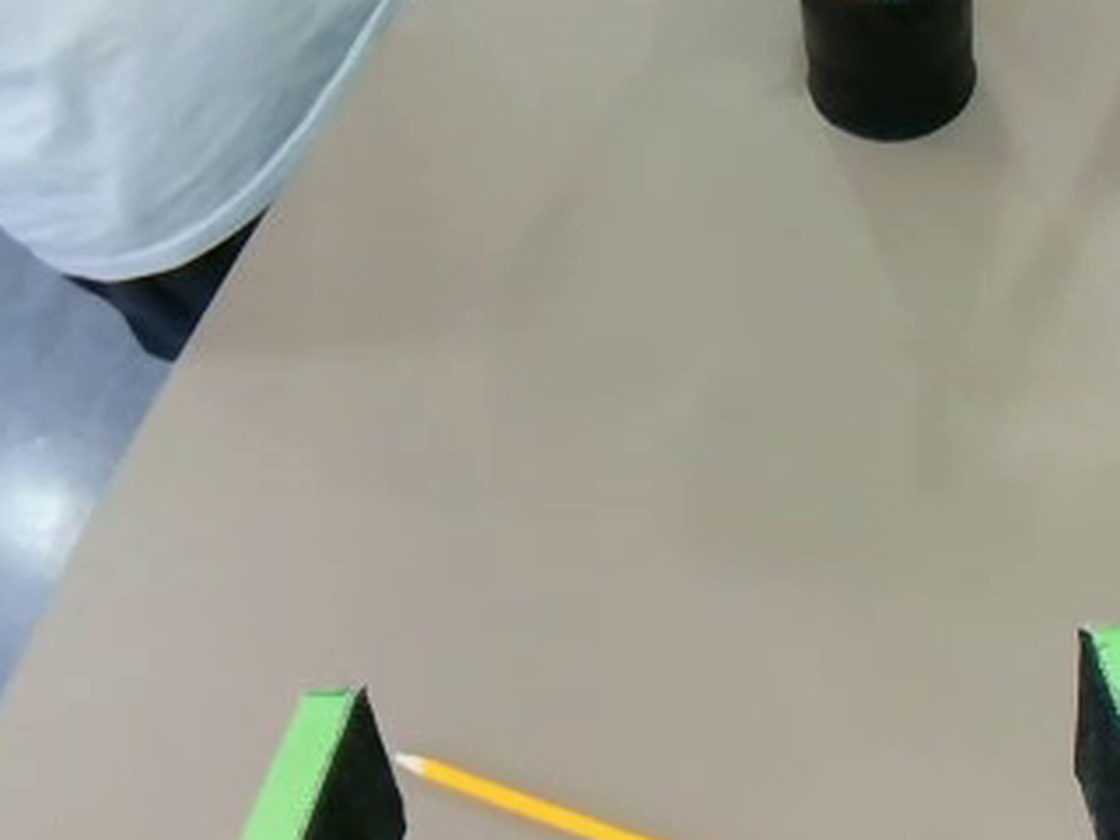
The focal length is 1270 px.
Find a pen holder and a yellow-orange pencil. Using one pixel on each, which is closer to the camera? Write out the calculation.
Pen holder: pixel (890, 57), depth: about 54.1 cm
Yellow-orange pencil: pixel (446, 775), depth: about 48.0 cm
Depths: 48.0 < 54.1
Closer: yellow-orange pencil
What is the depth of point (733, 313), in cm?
56.3
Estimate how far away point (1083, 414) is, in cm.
51.5
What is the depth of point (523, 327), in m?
0.578
